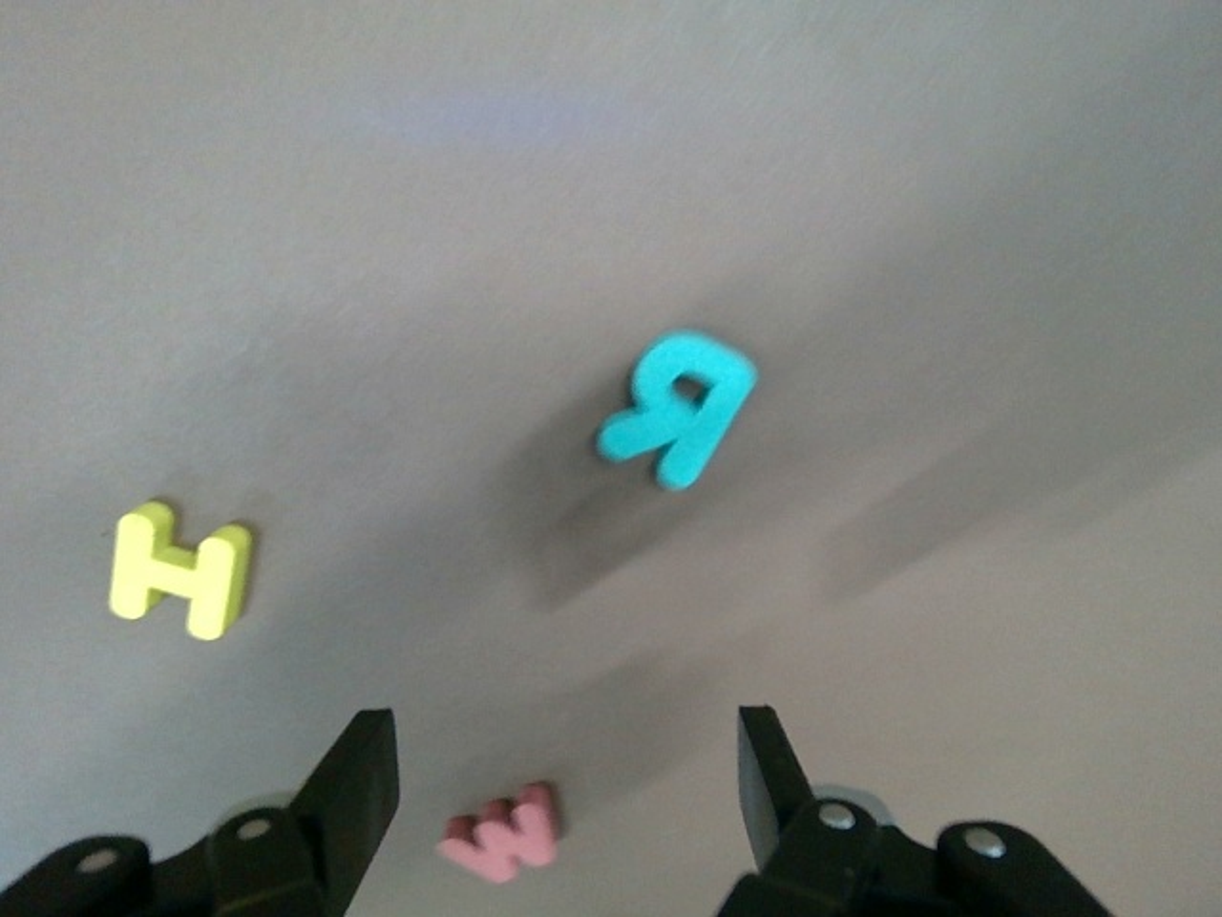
Q1. I'd like to know the width of the teal letter. (in mm) Roughly is fine.
A1. 25 mm

Q2. Depth of the teal letter from the viewer (mm)? Roughly is fine.
A2. 173 mm

